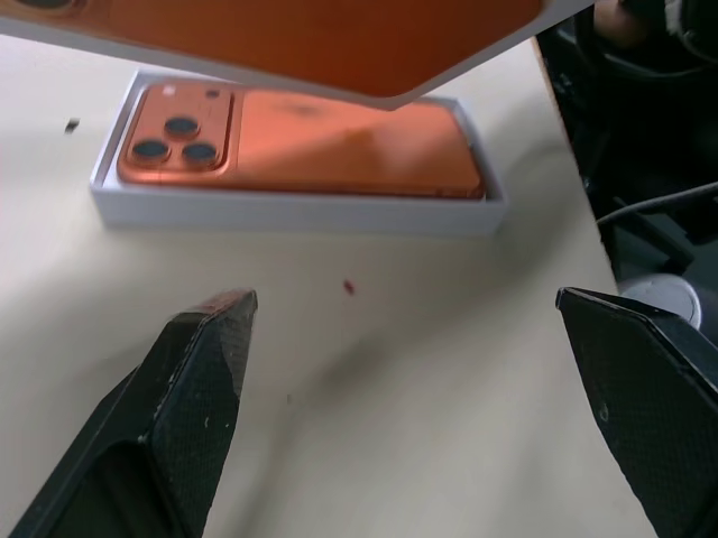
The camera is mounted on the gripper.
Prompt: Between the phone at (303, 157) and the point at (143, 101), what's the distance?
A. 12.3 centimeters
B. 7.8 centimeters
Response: B

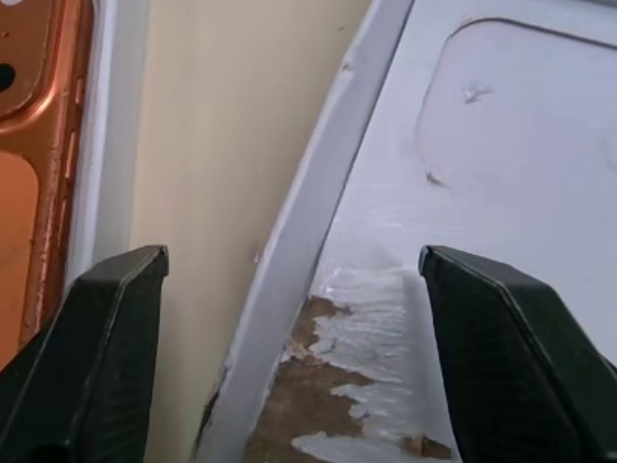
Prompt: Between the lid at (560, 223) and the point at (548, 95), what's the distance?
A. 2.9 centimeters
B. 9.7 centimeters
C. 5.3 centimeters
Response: A

